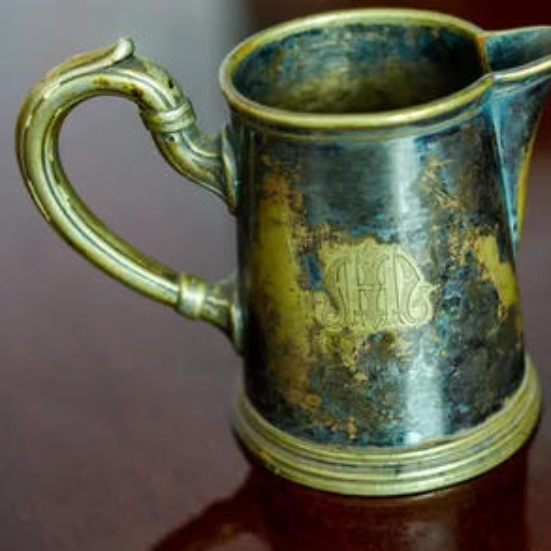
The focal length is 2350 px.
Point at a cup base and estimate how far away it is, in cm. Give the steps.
Position in the image: (392, 461)
Edge pixels: (252, 457), (527, 439)
Size in the image = √((527 - 252)² + (457 - 439)²) = 276 px
Physical size ≈ 5.9 cm
Distance from the camera = focal length × physical size / size in the image = 2350 × 5.9 / 276 = 50.2 cm
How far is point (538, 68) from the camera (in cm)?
48.0
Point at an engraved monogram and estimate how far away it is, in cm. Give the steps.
Position in the image: (373, 290)
Edge pixels: (324, 283), (429, 296)
Size in the image = √((429 - 324)² + (296 - 283)²) = 106 px
Physical size ≈ 2.2 cm
Distance from the camera = focal length × physical size / size in the image = 2350 × 2.2 / 106 = 48.8 cm
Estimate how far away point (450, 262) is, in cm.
48.5
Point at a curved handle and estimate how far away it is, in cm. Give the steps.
Position in the image: (170, 143)
Edge pixels: (68, 61), (237, 346)
Size in the image = √((237 - 68)² + (346 - 61)²) = 331 px
Physical size ≈ 7.1 cm
Distance from the camera = focal length × physical size / size in the image = 2350 × 7.1 / 331 = 50.4 cm
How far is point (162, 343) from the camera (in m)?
0.570
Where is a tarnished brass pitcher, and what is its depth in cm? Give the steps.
Position in the image: (345, 232)
Edge pixels: (232, 51), (491, 465)
Size in the image = √((491 - 232)² + (465 - 51)²) = 488 px
Physical size ≈ 10.3 cm
Distance from the camera = focal length × physical size / size in the image = 2350 × 10.3 / 488 = 49.6 cm
